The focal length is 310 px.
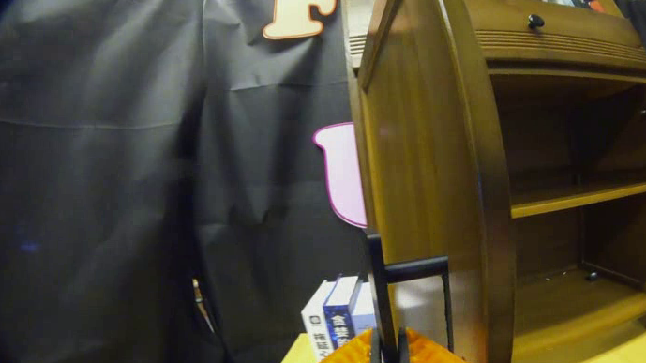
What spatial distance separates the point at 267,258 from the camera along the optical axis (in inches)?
28.86

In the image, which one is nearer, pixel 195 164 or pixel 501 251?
pixel 501 251

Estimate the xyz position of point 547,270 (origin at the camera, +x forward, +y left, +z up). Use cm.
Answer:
(61.7, -60.1, -28.0)

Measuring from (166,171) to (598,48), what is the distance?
32.29 inches

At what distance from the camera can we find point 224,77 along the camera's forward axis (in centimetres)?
74.2

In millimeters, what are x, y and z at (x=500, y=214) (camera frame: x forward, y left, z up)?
(102, -69, -14)

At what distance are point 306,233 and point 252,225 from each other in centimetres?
13.6

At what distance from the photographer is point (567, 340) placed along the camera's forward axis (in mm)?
339

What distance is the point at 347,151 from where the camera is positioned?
2.326ft

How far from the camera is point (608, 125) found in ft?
1.40

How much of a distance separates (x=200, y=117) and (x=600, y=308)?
1.02 m

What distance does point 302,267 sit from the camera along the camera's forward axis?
73.8cm

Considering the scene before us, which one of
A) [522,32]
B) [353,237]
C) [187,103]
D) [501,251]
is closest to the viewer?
[501,251]

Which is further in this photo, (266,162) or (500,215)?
(266,162)

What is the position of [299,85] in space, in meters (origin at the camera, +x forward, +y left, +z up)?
(0.770, 0.072, 0.290)

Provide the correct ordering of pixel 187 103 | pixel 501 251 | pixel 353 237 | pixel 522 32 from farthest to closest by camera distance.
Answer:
1. pixel 353 237
2. pixel 187 103
3. pixel 522 32
4. pixel 501 251

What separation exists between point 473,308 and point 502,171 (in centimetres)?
7.1

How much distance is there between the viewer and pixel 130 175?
473 millimetres

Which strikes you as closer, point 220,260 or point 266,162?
point 220,260

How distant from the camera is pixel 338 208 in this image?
0.72 meters

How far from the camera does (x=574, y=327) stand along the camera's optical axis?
1.181ft

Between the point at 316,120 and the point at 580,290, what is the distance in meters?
0.84

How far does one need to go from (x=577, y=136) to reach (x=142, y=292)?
3.455ft
